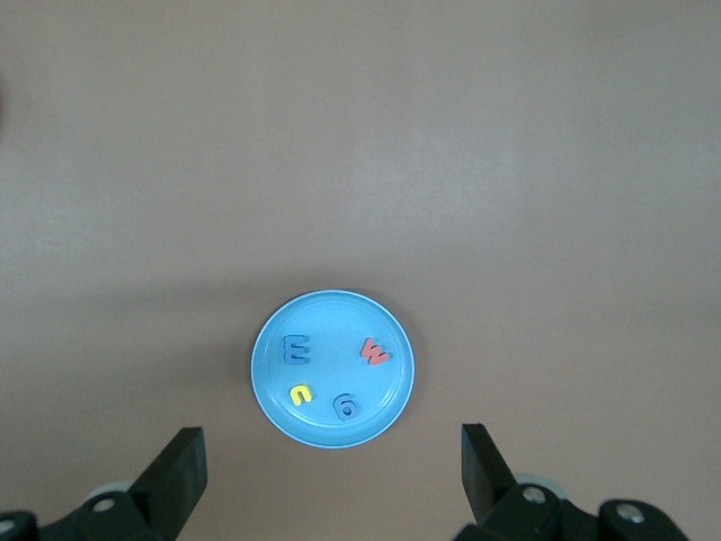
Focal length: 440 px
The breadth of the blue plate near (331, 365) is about 7.7 inches.
